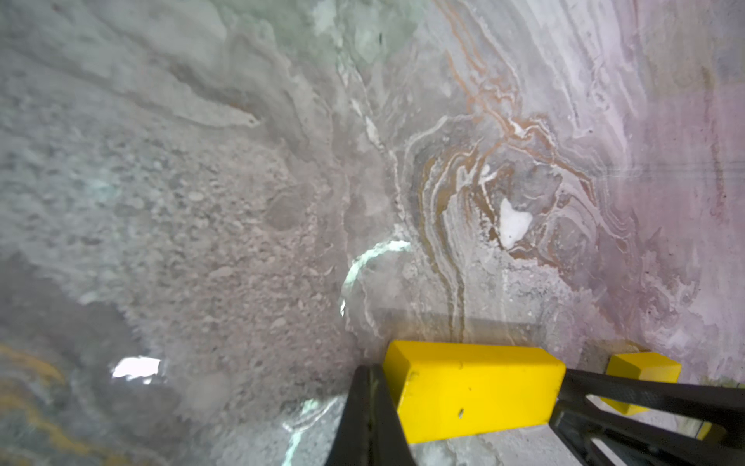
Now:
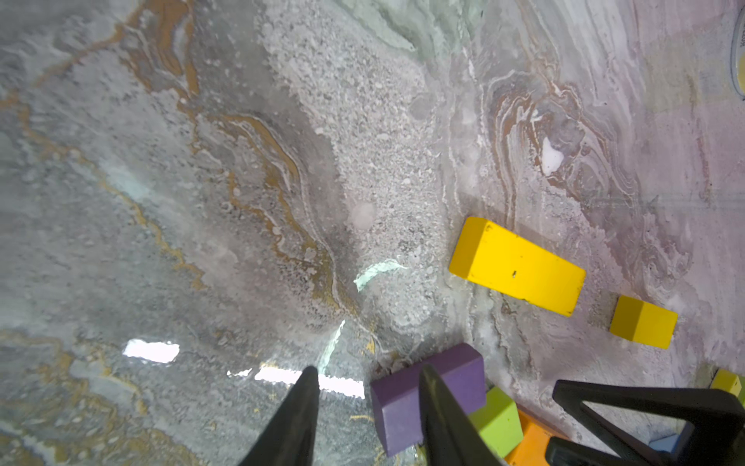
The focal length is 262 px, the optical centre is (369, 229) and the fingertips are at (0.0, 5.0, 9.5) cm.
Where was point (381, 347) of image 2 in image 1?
out of view
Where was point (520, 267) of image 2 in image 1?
[468, 402]
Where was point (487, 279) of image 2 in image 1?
[421, 435]
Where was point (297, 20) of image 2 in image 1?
out of view
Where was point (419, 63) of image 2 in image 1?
[272, 142]
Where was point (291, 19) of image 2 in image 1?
out of view
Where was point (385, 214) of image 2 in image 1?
[249, 378]
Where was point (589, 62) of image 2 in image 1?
[566, 78]
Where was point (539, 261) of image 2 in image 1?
[496, 381]
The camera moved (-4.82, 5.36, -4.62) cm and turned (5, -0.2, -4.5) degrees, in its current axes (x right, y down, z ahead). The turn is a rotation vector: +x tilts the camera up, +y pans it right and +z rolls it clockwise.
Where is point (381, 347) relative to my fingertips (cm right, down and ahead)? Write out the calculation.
In image 1: out of view, so can't triangulate
Depth ≈ 13.2 cm
Right of the camera ≈ 0.6 cm
Down from the camera ≈ 5.6 cm
From the fingertips = (right, down, depth) − fingertips = (0.6, 5.6, 13.2) − (0.0, 5.0, 9.5) = (0.6, 0.6, 3.7) cm
Between the fingers? no
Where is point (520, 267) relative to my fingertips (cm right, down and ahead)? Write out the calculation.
In image 1: (468, 402)
Lens distortion: small
Corrected for the turn = (468, 402) rotated by (-5, 0.2, 4.5) degrees = (460, 445)
Shift in y = 445 − 267 = 178 px
Pixels from centre = 445 − 229 = 216 px
Depth = (focal length × move down − pixels from centre × move ahead) ÷ shift = (262 × 5.36 − 216 × (-4.62)) ÷ 178 = (1404.32 − (-997.92)) ÷ 178 = 2402.24 ÷ 178 = 13.5 cm
Right of the camera ≈ 7.8 cm
Down from the camera ≈ 1.8 cm
From the fingertips = (right, down, depth) − fingertips = (7.8, 1.8, 13.5) − (0.0, 5.0, 9.5) = (7.8, -3.2, 4.0) cm
Between the fingers? no
